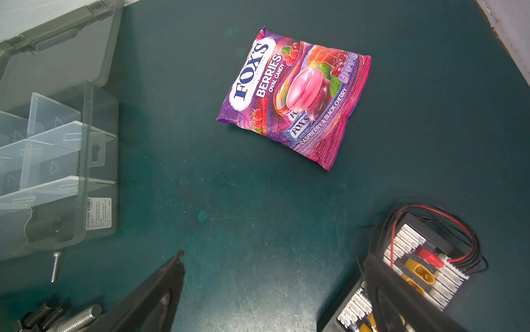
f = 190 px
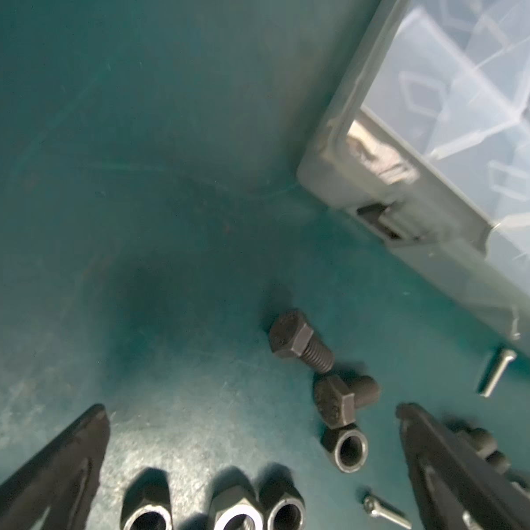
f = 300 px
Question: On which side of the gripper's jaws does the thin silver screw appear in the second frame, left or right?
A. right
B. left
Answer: A

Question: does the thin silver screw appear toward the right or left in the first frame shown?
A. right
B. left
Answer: B

